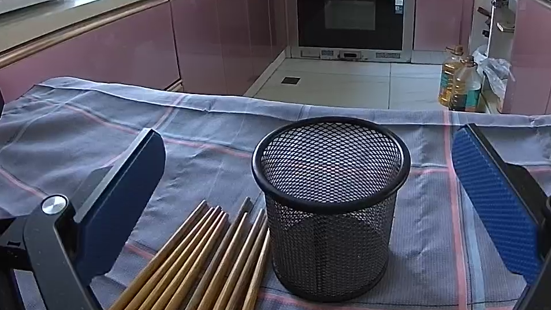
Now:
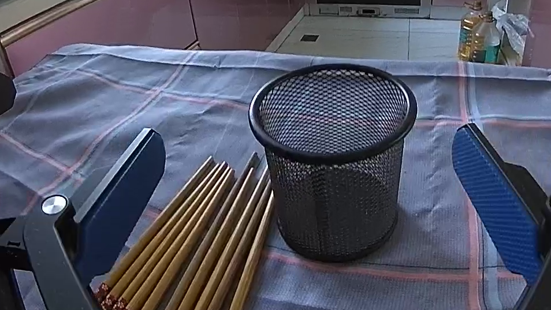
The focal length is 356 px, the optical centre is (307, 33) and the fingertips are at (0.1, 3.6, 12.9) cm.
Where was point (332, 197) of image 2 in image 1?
[330, 243]
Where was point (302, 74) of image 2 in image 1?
[300, 126]
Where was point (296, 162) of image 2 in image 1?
[300, 211]
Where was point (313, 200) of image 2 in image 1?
[313, 245]
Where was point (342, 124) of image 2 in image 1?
[339, 175]
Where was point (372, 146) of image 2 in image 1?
[368, 197]
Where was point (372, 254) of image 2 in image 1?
[365, 294]
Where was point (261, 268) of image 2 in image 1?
[258, 308]
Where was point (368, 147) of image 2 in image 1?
[364, 198]
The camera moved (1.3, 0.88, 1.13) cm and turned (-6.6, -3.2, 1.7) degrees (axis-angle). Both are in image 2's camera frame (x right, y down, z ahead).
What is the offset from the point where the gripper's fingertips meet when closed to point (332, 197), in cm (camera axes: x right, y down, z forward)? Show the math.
In image 1: (330, 243)
Lens distortion: too large to triangulate
Depth by eye ≈ 16.3 cm
Right of the camera ≈ 1.3 cm
Down from the camera ≈ 8.2 cm
From the fingertips = (right, down, depth) − fingertips = (1.3, 8.2, 16.3) − (0.1, 3.6, 12.9) = (1.2, 4.6, 3.4) cm
Between the fingers? no
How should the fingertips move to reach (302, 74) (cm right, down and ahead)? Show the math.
In image 1: (300, 126)
Lens distortion: small
Corrected for the turn = (300, 126) rotated by (6.6, 3.2, -1.7) degrees = (322, 83)
Parallax in x = 322 − 302 = 20 px
Pixels from centre = 322 − 307 = 15 px
Depth = (focal length × move right − pixels from centre × move ahead) ÷ parallax = (356 × 1.3 − 15 × 1.13) ÷ 20 = (462.8 − 16.95) ÷ 20 = 445.85 ÷ 20 = 22.3 cm
Right of the camera = (x − centre x) × depth ÷ focal length = (302 − 307) × 22.3 ÷ 356 = -0.3 cm
Down from the camera = (y − centre y) × depth ÷ focal length = (74 − 33) × 22.3 ÷ 356 = 2.6 cm
From the fingertips = (right, down, depth) − fingertips = (-0.3, 2.6, 22.3) − (0.1, 3.6, 12.9) = (-0.4, -1.0, 9.4) cm
Between the fingers? no
